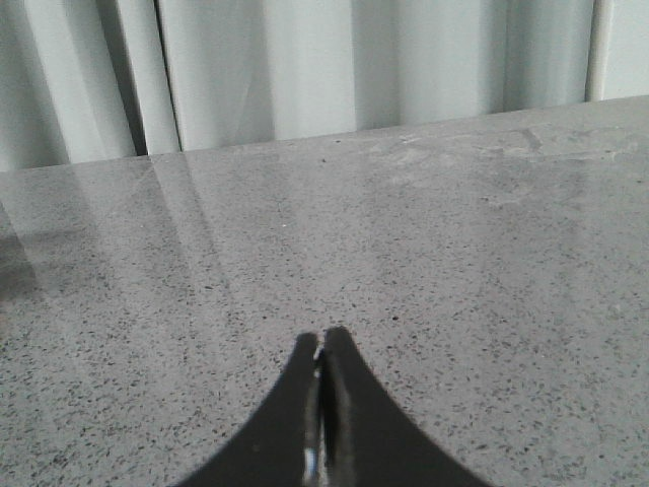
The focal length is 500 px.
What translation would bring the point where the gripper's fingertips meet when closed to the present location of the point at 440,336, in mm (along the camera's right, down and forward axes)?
(58, 21, 138)

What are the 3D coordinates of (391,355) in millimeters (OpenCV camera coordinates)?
(35, 61, 246)

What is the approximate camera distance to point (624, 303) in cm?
26.3

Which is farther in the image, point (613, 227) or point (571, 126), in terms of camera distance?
point (571, 126)

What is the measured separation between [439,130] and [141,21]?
1.229ft

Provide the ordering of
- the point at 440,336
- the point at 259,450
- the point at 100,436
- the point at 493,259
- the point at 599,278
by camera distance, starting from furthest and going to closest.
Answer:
the point at 493,259, the point at 599,278, the point at 440,336, the point at 100,436, the point at 259,450

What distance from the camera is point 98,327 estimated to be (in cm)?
29.9

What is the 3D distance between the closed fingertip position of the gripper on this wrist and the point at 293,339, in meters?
0.154

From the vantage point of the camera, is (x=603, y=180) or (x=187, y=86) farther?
(x=187, y=86)

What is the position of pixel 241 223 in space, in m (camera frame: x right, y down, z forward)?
(-0.066, -0.007, 0.417)

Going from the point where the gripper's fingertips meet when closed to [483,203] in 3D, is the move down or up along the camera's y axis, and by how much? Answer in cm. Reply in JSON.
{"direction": "up", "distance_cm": 5.5}

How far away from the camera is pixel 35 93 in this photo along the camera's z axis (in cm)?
65.4

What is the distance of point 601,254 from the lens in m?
0.310

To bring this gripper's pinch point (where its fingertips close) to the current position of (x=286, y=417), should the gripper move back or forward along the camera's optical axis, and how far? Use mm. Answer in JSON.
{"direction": "back", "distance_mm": 39}

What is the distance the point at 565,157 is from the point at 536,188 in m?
0.084

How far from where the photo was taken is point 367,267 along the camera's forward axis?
328 mm

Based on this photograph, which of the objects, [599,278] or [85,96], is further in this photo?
[85,96]

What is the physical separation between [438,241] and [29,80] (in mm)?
579

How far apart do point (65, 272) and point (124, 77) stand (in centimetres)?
34.6

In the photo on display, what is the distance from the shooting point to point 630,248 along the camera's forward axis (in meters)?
0.313

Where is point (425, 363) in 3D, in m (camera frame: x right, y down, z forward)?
(0.050, 0.063, 0.238)

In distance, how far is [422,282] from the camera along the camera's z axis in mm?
303

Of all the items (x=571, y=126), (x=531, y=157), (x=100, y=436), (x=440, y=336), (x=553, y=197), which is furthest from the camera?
(x=571, y=126)

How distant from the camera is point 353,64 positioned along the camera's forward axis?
2.035 feet

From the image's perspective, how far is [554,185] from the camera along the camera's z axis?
41.6 centimetres

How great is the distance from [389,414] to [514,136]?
1.746 ft

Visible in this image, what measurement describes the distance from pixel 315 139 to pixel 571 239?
0.374 meters
